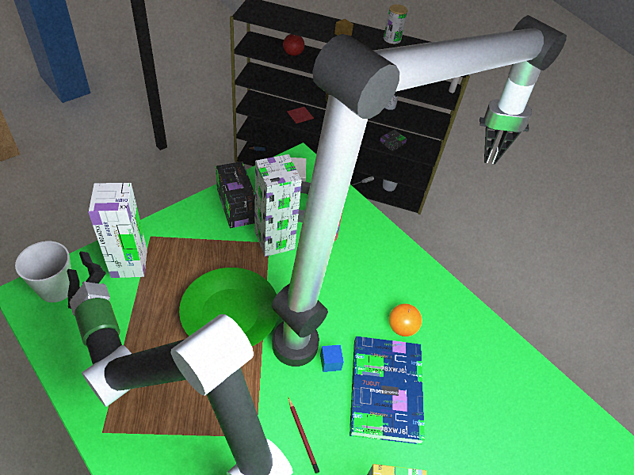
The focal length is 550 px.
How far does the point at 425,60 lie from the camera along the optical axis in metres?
0.66

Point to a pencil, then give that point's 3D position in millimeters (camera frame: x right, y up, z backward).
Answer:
[303,438], at (-22, -336, -911)

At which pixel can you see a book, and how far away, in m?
[387, 391], 0.963 m

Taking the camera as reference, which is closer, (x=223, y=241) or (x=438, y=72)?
(x=438, y=72)

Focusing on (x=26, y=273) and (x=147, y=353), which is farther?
(x=26, y=273)

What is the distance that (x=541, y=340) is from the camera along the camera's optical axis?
209.2 centimetres

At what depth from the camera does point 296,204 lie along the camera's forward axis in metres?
1.06

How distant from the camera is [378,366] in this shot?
0.99 metres

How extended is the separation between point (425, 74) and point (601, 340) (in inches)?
72.90

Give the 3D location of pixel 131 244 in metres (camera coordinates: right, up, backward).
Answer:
(-0.344, -0.012, -1.009)

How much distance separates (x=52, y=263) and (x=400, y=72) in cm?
77.7

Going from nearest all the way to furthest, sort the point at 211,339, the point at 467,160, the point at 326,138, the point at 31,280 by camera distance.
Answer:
the point at 211,339 → the point at 326,138 → the point at 31,280 → the point at 467,160

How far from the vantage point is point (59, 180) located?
238.2cm

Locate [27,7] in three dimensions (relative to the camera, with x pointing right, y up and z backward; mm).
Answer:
(-1262, 1003, -2376)

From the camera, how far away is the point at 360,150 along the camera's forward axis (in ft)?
8.09

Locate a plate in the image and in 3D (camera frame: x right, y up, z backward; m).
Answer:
(230, 299), at (-0.171, -0.122, -1.073)

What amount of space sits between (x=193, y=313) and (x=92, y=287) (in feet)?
0.73

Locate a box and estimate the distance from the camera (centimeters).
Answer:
(118, 229), 97.3 centimeters

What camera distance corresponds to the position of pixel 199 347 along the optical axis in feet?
1.86

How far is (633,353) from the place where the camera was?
82.46 inches

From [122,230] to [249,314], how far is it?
28.2 cm
